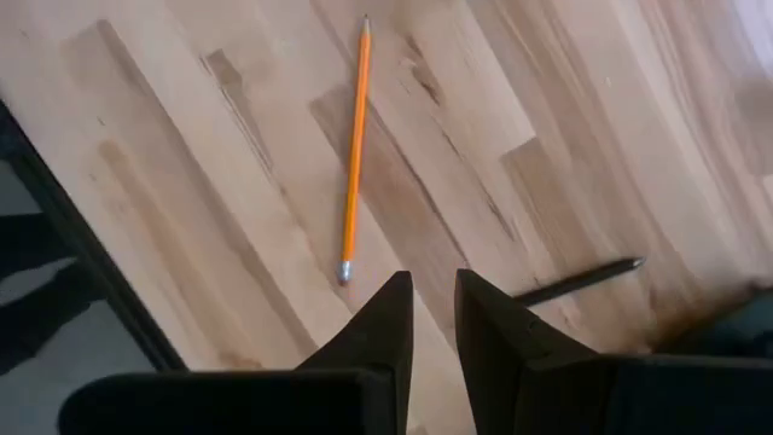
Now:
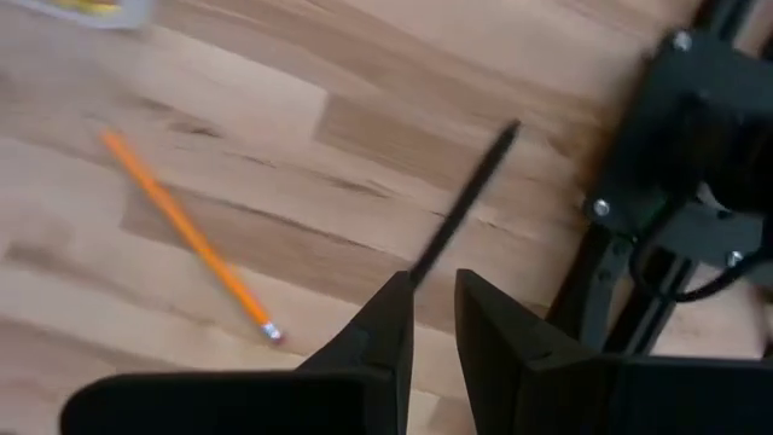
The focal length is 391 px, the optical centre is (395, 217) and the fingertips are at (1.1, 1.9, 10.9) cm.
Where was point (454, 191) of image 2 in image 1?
[559, 273]
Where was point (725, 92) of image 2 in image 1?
out of view
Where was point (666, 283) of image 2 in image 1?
out of view
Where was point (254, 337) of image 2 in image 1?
[324, 264]
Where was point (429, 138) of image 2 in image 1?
[574, 222]
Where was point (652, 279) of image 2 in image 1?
out of view
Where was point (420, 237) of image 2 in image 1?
[511, 288]
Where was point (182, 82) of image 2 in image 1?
[445, 46]
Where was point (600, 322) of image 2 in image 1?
out of view
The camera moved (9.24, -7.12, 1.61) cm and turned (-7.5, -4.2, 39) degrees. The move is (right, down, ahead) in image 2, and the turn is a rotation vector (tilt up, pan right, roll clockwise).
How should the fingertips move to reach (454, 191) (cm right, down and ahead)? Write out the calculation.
Same point in image 1: (559, 273)
Lens distortion: small
Corrected for the turn = (559, 273) rotated by (7.5, 4.2, -39) degrees = (575, 96)
Parallax in x = 575 − 454 = 121 px
Pixels from centre = 575 − 395 = 180 px
Depth = (focal length × move right − pixels from centre × move ahead) ÷ parallax = (391 × 9.24 − 180 × 1.61) ÷ 121 = (3612.84 − 289.8) ÷ 121 = 3323.04 ÷ 121 = 27.5 cm
Right of the camera = (x − centre x) × depth ÷ focal length = (454 − 395) × 27.5 ÷ 391 = 4.1 cm
Down from the camera = (y − centre y) × depth ÷ focal length = (191 − 217) × 27.5 ÷ 391 = -1.8 cm
Offset = (right, down, depth) − fingertips = (4.1, -1.8, 27.5) − (1.1, 1.9, 10.9) = (3.0, -3.7, 16.6) cm
Is that point where the fingertips would close? no
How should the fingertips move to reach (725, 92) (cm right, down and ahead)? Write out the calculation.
Same point in image 1: out of view, so can't triangulate
Estimated depth ≈ 23.2 cm
Right of the camera ≈ 19.9 cm
Down from the camera ≈ -7.5 cm
Offset = (right, down, depth) − fingertips = (19.9, -7.5, 23.2) − (1.1, 1.9, 10.9) = (18.8, -9.4, 12.3) cm
Is that point where the fingertips would close? no
